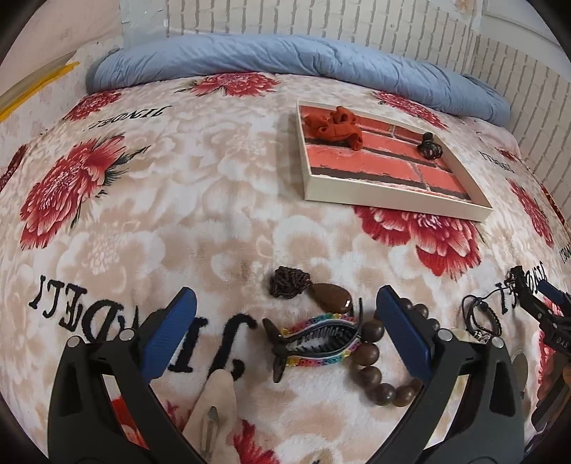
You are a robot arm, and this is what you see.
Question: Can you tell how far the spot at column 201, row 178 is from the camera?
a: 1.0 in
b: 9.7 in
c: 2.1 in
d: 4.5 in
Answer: b

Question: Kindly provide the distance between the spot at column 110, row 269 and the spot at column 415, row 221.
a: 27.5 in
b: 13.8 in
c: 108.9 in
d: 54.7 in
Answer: b

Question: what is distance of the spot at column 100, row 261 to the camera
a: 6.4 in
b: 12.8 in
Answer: a

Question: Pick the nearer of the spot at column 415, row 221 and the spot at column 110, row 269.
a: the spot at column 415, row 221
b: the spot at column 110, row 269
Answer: b

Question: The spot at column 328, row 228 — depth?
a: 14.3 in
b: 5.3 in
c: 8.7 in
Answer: c

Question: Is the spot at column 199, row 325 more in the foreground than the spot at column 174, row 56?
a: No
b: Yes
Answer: b

